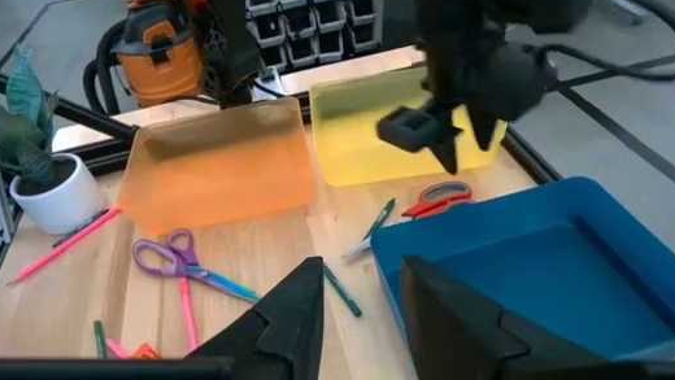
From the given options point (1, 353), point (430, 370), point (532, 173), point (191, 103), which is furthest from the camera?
point (191, 103)

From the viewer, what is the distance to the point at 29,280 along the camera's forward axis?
52.1cm

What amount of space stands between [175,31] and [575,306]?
7.284ft

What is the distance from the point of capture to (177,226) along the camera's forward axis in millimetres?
548

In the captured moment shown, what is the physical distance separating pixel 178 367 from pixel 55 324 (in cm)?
55.7

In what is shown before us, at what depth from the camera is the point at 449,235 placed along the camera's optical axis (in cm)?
46.4

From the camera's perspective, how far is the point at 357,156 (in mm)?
551

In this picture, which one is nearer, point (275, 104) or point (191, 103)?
point (275, 104)

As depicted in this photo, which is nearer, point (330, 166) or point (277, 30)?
point (330, 166)

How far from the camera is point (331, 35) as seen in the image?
2.269m

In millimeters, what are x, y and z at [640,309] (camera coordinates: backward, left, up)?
(-412, -293, -116)

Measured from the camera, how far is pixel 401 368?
0.397 meters

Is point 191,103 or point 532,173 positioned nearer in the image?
point 532,173

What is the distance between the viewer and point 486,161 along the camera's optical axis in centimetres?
58.4

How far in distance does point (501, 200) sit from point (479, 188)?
0.347 feet

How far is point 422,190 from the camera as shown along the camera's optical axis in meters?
0.570

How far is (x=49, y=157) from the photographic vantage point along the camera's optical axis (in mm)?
545

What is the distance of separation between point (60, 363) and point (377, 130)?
37.9 cm

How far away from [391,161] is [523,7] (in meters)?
0.279

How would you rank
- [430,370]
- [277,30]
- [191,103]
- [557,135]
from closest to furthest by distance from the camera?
[430,370]
[191,103]
[557,135]
[277,30]

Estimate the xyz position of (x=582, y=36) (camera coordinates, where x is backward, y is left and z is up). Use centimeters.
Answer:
(-256.1, -145.2, 91.1)

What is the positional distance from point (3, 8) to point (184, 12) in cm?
309.0

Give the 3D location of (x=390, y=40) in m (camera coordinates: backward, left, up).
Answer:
(-2.170, -0.265, 0.762)
